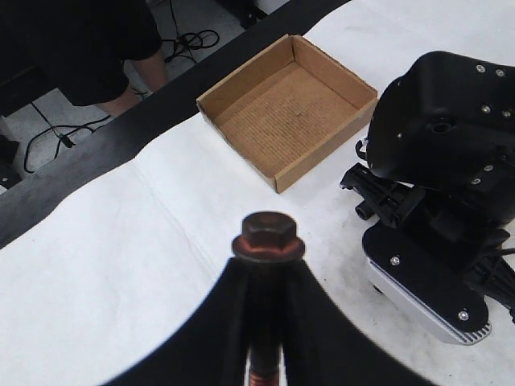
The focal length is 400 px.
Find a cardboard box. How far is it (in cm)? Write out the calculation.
Position in the image: (287, 104)
Edges: (235, 149), (340, 63)
Apparent span = sqrt((340 - 235)**2 + (149 - 63)**2) = 136 px
Real span ~ 16.3 cm
Distance from the camera = focal length * real span / apparent span = 400 * 16.3 / 136 = 47.9 cm
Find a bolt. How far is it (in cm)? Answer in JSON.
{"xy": [267, 241], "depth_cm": 10.4}
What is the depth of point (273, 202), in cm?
44.3
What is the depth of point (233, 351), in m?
0.071
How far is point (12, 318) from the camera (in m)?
0.424
